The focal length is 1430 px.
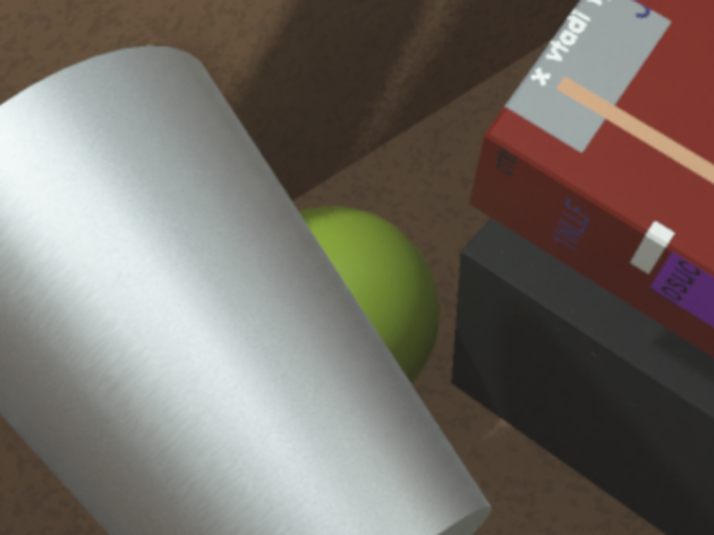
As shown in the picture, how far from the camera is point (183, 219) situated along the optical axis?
0.27 metres

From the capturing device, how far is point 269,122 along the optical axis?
0.46m

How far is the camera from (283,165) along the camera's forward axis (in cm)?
48.8

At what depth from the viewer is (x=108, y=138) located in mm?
271

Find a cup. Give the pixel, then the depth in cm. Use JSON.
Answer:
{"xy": [181, 349], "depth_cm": 26.0}

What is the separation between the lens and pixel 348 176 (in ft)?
1.69

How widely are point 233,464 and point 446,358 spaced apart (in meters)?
0.22

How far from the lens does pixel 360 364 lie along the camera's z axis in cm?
27.0

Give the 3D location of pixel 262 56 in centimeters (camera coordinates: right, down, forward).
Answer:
(-2.9, -6.5, 43.7)

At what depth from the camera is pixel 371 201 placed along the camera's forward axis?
1.666 feet

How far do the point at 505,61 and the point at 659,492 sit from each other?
0.611 ft

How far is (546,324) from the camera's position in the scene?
1.301 ft

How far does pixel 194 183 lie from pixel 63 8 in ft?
0.38

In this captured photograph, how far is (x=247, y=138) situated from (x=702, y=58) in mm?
97

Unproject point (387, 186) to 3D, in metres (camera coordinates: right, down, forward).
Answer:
(0.011, -0.029, 0.511)
